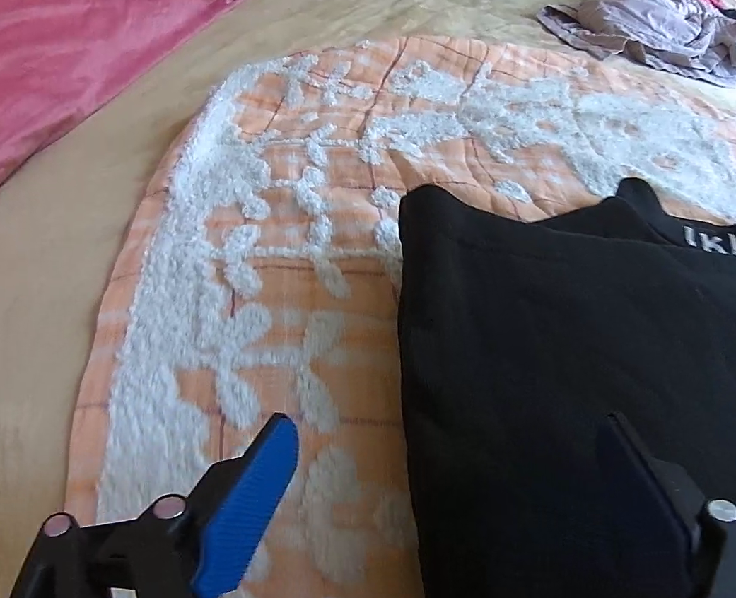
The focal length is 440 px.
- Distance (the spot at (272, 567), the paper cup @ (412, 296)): paper cup not found
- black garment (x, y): (643, 367)
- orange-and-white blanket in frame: yes
